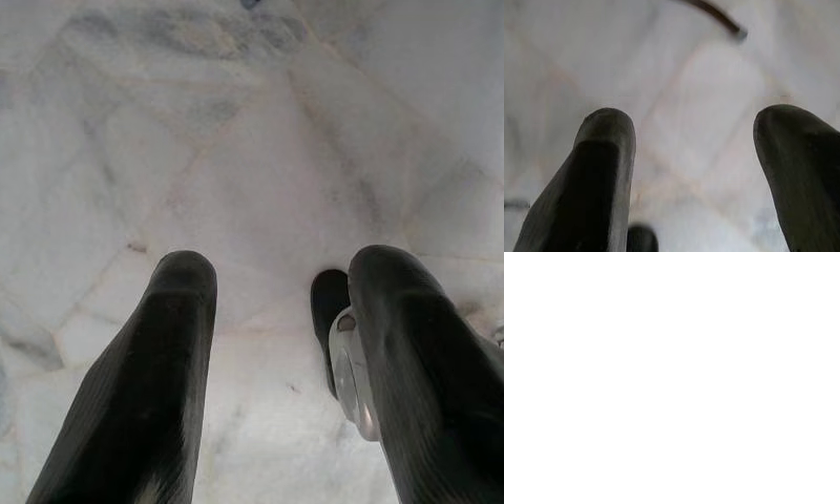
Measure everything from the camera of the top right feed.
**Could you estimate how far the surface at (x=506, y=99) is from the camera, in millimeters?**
I'd say 647 mm.

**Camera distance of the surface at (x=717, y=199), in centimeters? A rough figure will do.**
Looks like 65 cm.

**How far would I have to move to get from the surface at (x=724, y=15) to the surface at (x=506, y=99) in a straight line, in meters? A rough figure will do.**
Around 0.44 m.

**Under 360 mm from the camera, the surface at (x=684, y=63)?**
no

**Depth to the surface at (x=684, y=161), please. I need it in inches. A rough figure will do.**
The camera is 26 in from the surface at (x=684, y=161).

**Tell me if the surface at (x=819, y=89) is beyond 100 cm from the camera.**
no

